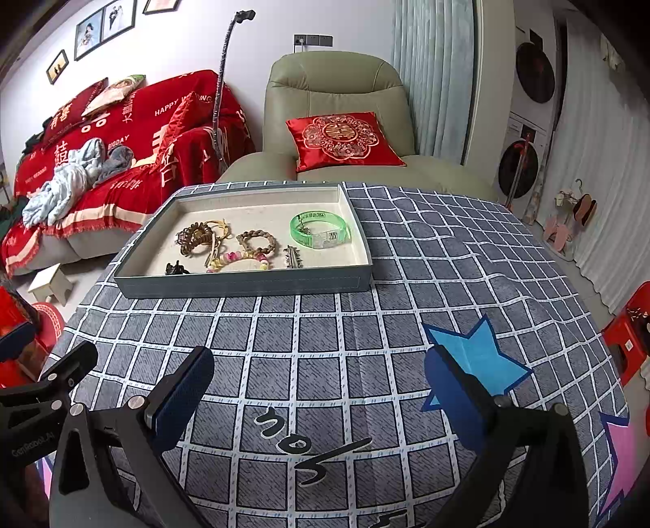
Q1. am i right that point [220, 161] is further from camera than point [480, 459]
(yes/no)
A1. yes

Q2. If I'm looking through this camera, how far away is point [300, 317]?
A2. approx. 9.1 inches

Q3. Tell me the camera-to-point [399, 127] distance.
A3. approx. 42.8 inches

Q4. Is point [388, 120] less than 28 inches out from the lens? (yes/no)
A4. no

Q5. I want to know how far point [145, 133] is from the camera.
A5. approx. 42.6 inches

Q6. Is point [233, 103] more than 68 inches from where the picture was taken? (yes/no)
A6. no

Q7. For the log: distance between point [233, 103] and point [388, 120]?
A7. approx. 36.6 inches

